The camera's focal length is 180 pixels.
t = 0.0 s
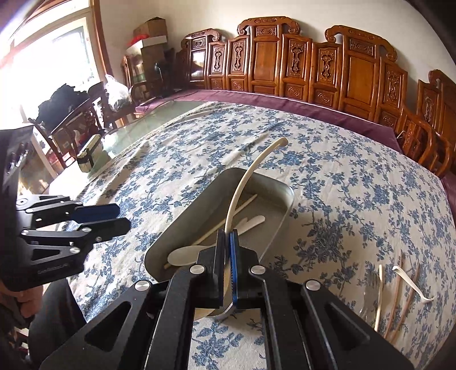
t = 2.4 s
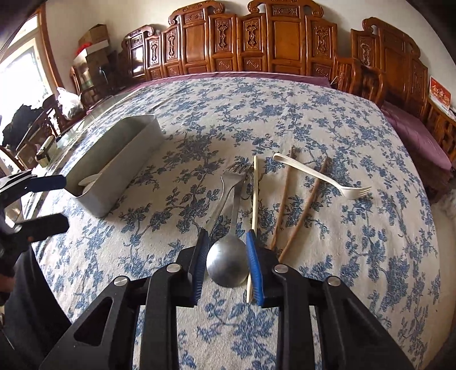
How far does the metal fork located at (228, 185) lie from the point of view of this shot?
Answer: about 23.1 centimetres
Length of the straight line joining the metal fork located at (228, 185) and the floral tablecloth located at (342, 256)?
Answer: about 16.6 centimetres
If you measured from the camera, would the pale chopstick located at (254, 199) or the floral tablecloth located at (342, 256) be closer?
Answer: the floral tablecloth
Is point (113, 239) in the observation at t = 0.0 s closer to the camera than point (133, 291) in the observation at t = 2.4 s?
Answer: nope
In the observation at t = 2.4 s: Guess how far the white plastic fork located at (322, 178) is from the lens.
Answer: about 20.6 centimetres
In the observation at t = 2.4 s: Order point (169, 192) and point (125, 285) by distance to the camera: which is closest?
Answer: point (125, 285)
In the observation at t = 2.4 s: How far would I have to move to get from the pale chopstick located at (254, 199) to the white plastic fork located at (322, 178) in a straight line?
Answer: about 9.6 centimetres
